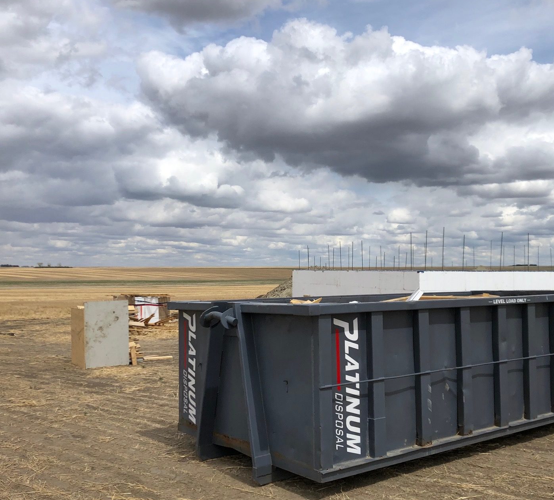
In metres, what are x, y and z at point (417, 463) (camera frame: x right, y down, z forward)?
(1.58, 2.42, 6.53)

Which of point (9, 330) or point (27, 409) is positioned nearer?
point (27, 409)

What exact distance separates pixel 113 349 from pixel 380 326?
994 centimetres

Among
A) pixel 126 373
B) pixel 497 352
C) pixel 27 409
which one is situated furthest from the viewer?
pixel 126 373

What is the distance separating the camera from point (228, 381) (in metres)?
6.58

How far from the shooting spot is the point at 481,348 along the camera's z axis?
6977 millimetres

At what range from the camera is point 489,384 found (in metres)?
7.03

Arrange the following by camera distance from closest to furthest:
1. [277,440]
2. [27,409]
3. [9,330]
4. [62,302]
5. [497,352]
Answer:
1. [277,440]
2. [497,352]
3. [27,409]
4. [9,330]
5. [62,302]

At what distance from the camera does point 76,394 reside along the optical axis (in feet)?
36.0

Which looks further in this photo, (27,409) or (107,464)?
(27,409)

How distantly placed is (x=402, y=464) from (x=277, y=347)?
6.74 feet

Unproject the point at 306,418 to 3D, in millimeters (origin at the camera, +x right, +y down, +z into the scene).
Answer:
(288, 1641, 5588)

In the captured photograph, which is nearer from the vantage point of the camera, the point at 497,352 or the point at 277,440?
the point at 277,440

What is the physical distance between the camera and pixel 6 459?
679 cm

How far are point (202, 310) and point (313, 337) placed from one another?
5.99 ft

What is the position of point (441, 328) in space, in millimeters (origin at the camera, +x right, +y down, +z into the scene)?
(1863, 894, 6610)

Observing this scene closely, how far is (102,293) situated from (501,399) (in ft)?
208

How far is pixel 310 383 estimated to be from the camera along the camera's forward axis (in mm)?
5558

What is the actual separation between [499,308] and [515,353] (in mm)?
695

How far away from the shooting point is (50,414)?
363 inches

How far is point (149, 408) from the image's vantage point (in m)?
9.61

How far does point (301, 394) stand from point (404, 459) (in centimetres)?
136

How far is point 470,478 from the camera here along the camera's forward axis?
6.04 meters
